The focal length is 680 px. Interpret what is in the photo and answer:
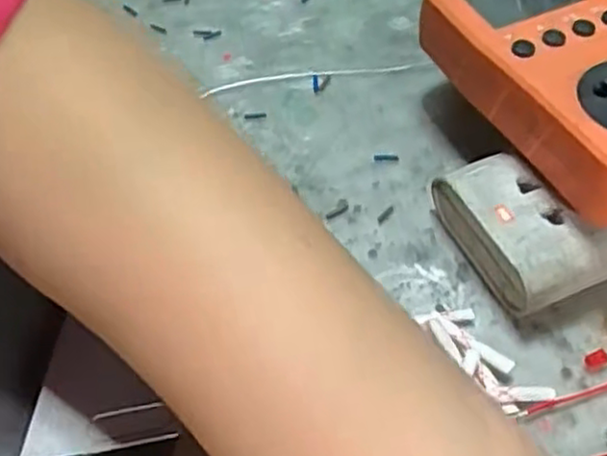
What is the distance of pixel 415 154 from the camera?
0.310 m

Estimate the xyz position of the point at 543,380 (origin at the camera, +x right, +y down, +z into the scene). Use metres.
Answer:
(0.084, 0.053, 0.250)

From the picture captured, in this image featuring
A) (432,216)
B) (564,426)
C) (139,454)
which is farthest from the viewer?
(432,216)

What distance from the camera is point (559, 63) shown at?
252 millimetres

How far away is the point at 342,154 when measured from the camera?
1.016 feet

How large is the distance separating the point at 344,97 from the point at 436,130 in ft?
0.154

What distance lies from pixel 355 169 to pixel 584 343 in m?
0.114

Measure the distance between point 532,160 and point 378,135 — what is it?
3.01 inches

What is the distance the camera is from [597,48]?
10.10 inches

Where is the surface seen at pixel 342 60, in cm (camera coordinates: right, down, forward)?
(2.0, -8.6, 34.5)

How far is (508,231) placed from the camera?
25.4cm

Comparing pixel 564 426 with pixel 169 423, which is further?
pixel 564 426

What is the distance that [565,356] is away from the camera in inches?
10.02

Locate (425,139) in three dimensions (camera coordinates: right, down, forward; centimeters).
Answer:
(5.6, -4.1, 31.5)

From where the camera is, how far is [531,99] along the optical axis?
243 millimetres

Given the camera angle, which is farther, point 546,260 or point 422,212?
point 422,212

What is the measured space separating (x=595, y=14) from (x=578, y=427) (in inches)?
6.04

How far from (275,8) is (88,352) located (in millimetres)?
222

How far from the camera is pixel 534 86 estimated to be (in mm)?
243

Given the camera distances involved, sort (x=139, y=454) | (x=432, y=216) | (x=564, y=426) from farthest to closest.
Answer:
(x=432, y=216) > (x=564, y=426) > (x=139, y=454)

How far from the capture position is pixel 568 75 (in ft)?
0.813

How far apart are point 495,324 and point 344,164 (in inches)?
3.69

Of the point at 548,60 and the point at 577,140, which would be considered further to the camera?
the point at 548,60
